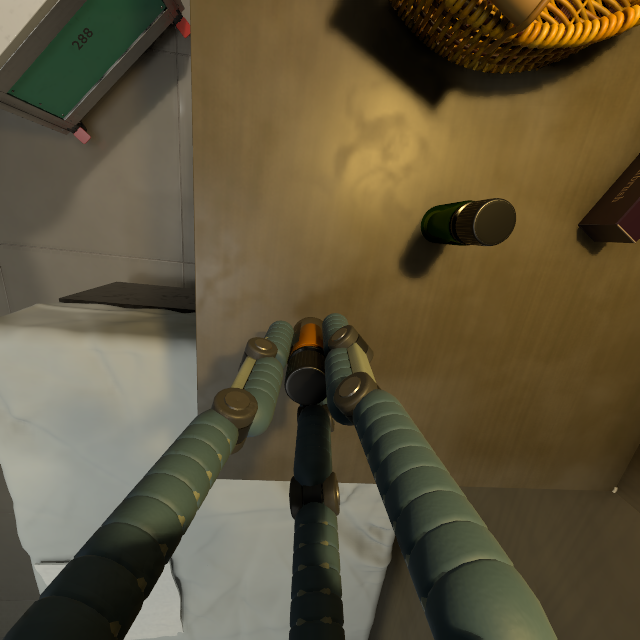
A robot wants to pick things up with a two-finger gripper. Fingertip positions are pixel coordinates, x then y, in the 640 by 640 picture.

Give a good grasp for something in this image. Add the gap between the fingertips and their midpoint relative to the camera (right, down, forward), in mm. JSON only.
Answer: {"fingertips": [[455, 262], [464, 180]], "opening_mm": 45, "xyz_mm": [81, -56, 166]}

